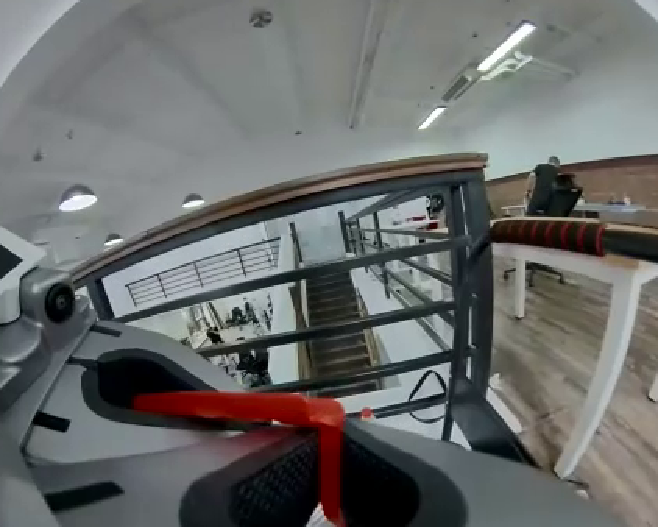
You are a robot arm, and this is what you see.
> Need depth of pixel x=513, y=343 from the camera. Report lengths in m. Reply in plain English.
Along the camera's viewing axis, pixel x=513, y=343 is 1.27 m out.
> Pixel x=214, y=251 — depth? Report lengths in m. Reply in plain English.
Judging by eye, pixel x=214, y=251 is 7.15 m from the camera.
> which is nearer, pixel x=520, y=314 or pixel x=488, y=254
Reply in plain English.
Looking at pixel x=520, y=314 and pixel x=488, y=254, what sits nearer the lens is pixel x=488, y=254.
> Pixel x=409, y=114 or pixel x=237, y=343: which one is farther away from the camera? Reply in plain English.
Given pixel x=409, y=114 and pixel x=237, y=343, the farther one from the lens is pixel x=409, y=114.
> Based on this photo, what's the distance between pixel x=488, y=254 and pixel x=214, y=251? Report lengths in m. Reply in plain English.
From pixel x=488, y=254 to pixel x=214, y=251 it is 7.73 m.
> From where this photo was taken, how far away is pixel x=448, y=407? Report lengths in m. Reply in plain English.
The camera sees pixel x=448, y=407 at a depth of 0.49 m.
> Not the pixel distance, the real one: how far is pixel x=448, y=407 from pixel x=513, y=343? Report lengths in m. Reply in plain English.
A straight line from pixel x=448, y=407 to pixel x=513, y=343 would be 1.22 m long.
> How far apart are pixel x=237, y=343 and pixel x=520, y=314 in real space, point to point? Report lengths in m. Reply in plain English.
As the crow flies, pixel x=237, y=343 to pixel x=520, y=314 is 2.01 m.
